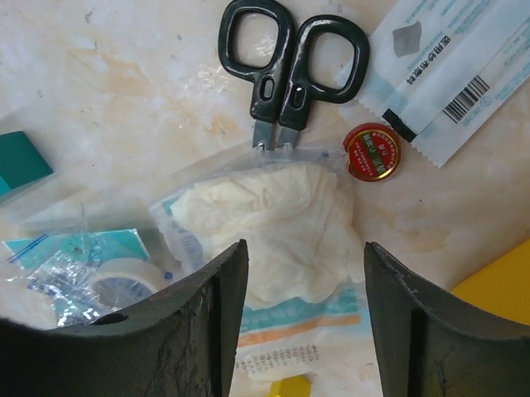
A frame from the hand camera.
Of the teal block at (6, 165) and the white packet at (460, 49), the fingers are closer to the white packet.
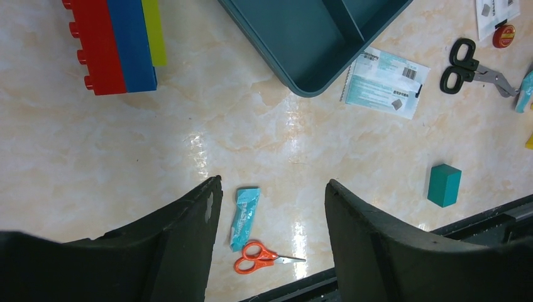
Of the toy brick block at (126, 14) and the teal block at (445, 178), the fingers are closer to the toy brick block.
